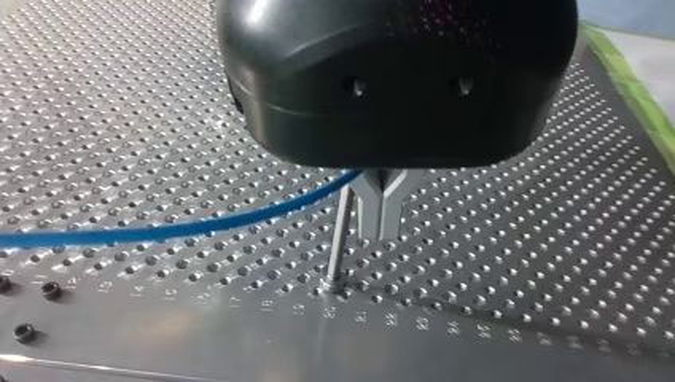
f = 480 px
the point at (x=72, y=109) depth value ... 437 millimeters.
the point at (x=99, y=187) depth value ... 366 millimeters.
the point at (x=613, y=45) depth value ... 742 millimeters.
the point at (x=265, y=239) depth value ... 348 millimeters.
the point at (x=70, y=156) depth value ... 388 millimeters.
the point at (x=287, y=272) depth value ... 327 millimeters.
